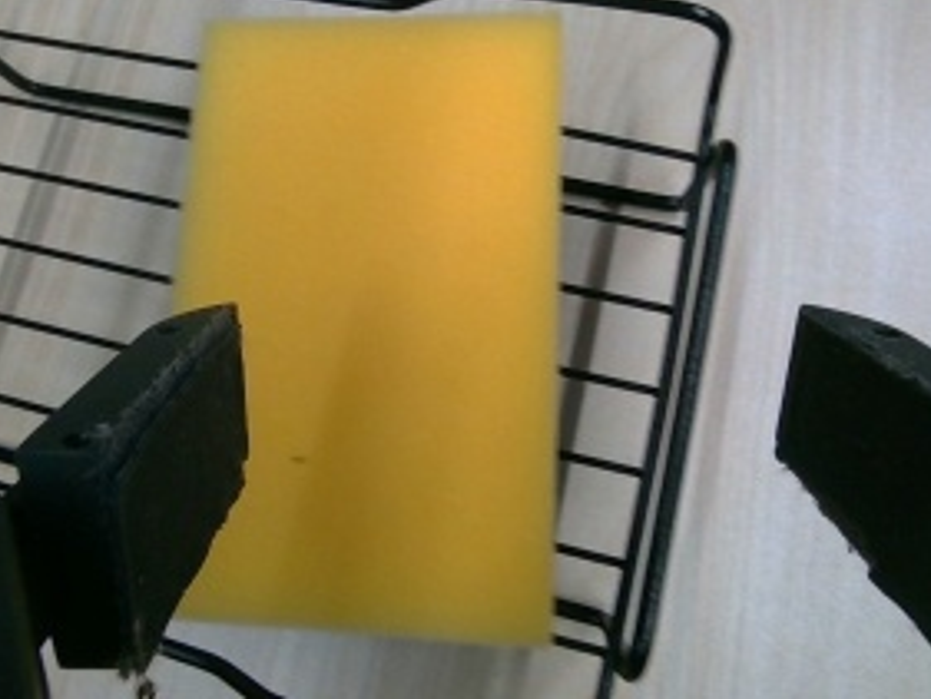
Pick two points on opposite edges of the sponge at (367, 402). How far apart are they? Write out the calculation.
Physical size ≈ 10.6 cm
Edge pixels: (367, 21), (367, 627)
Apparent size = 627 − 21 = 606 px
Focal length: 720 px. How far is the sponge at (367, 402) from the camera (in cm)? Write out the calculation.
Depth = focal length × physical size ÷ apparent size = 720 × 10.6 ÷ 606 = 12.6 cm
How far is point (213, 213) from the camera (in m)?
0.13
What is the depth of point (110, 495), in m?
0.06
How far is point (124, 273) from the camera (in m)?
0.20
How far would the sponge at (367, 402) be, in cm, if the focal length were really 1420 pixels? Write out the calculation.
Depth = focal length × physical size ÷ apparent size = 1420 × 10.6 ÷ 606 = 24.8 cm
